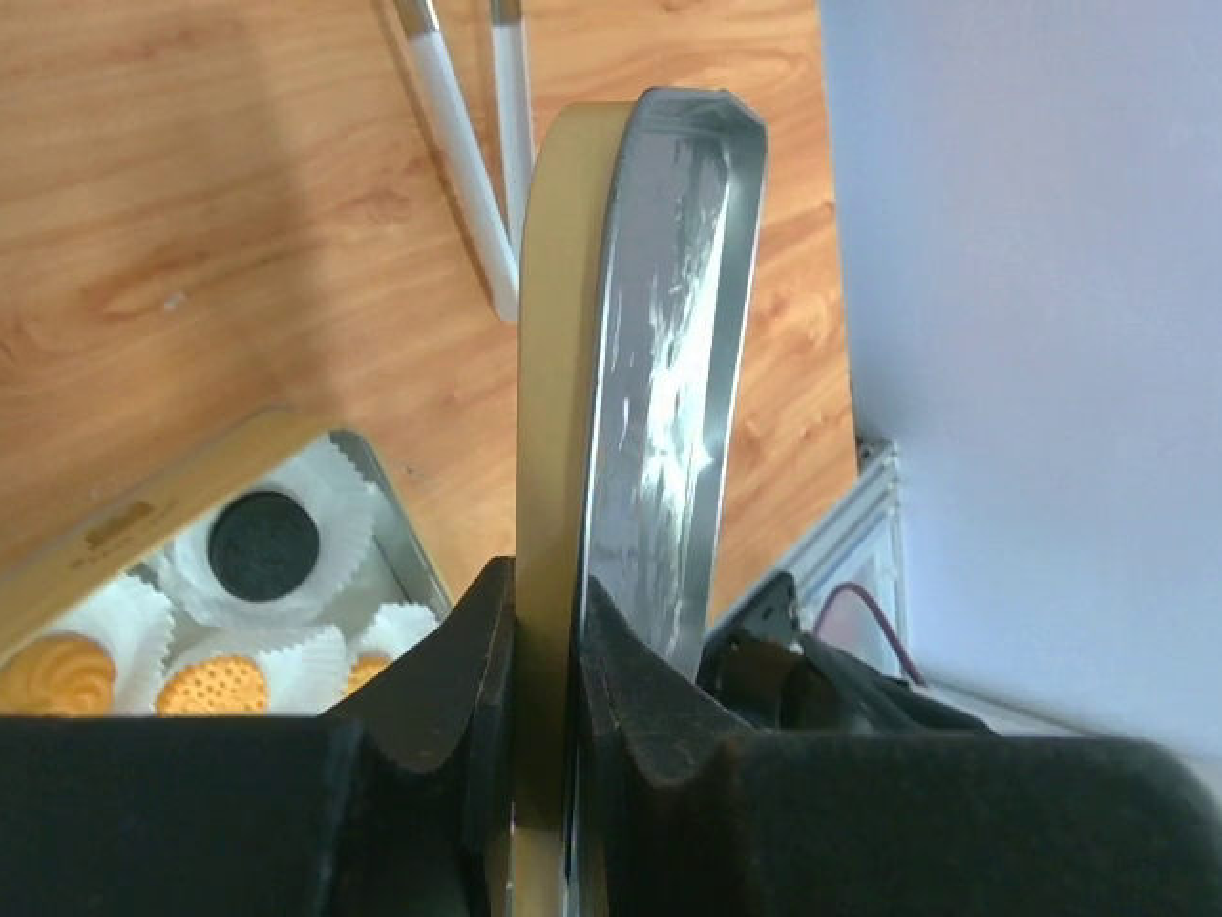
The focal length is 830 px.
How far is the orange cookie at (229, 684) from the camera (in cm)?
34.5
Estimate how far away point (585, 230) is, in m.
0.113
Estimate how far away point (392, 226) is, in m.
0.386
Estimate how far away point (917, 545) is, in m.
0.860
